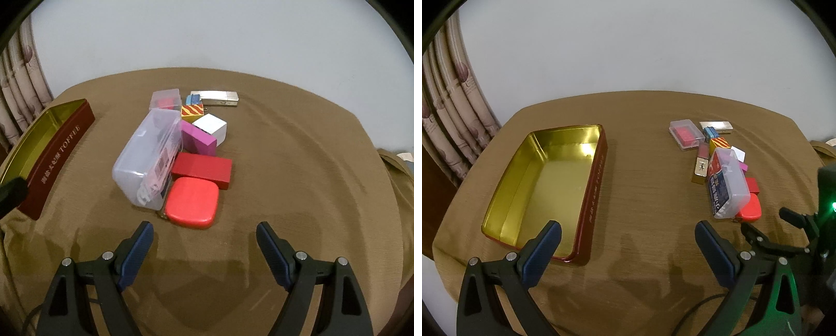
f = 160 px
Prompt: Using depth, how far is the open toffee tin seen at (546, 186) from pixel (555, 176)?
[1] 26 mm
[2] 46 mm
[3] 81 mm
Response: [1] 26 mm

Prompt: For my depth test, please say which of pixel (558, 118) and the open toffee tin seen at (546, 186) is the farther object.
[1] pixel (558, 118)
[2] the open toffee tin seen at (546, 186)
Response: [1] pixel (558, 118)

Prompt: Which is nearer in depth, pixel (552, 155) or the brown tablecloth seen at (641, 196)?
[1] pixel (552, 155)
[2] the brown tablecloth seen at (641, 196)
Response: [2] the brown tablecloth seen at (641, 196)

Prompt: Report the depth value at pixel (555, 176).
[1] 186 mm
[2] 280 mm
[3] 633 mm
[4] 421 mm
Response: [2] 280 mm

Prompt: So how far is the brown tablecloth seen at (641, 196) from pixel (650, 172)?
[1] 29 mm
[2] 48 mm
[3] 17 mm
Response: [2] 48 mm

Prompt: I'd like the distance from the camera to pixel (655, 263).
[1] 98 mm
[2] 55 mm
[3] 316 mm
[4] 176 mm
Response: [4] 176 mm

